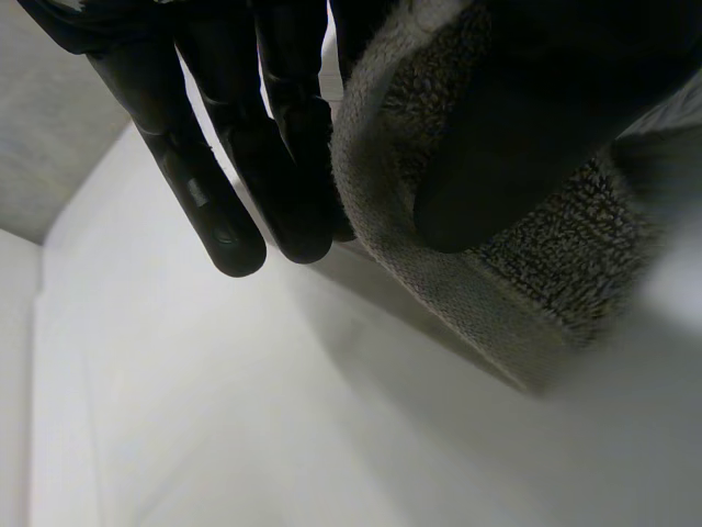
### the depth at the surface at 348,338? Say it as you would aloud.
Twenty centimetres

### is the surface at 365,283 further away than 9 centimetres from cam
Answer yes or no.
Yes

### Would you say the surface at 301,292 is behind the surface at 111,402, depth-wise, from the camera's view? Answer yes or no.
No

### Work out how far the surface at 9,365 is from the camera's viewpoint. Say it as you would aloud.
Forty centimetres

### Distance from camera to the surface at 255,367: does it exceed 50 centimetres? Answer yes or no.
No

